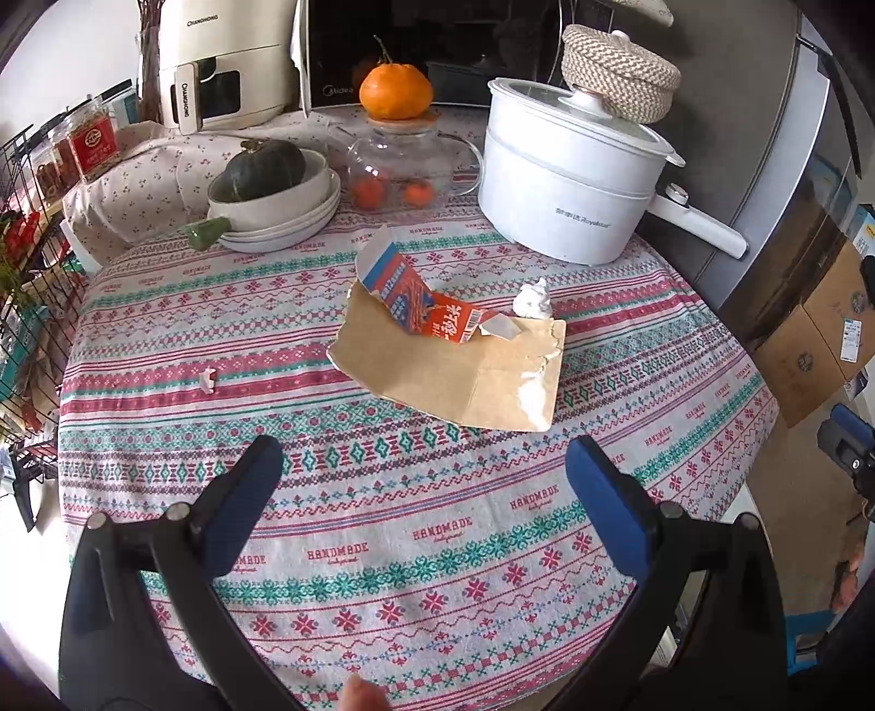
Depth estimate for the small white scrap at (x=533, y=299), please. Measure in inches. No need to be exact. Spell it out.
eleven inches
